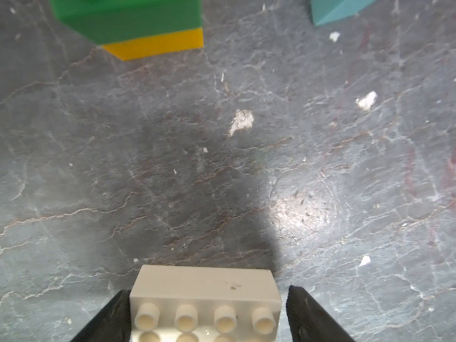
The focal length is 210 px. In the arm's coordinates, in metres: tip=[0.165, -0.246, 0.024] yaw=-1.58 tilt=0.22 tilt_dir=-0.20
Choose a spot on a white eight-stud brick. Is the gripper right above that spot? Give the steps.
White eight-stud brick: at (206, 317)
Where the gripper would land: (211, 303)
Offset right in the image ~ -0.002 m
Offset up in the image ~ 0.002 m
Image right, in the arm's axes = (cos(yaw), sin(yaw)) = (cos(-1.58), sin(-1.58)) = (-0.009, -1.000)
Image up, in the arm's axes = (-sin(yaw), cos(yaw)) = (1.000, -0.009)
Move = offset right * image right + offset up * image up = -0.002 * (-0.009, -1.000) + 0.002 * (1.000, -0.009) = (0.002, 0.002) m
Target = tip + move = (0.165, -0.246) + (0.002, 0.002) = (0.167, -0.244) m
Distance to move = sqrt(0.002**2 + 0.002**2) = 0.003 m
Lined up (within 0.02 m)? 0.003 < 0.02, so yes
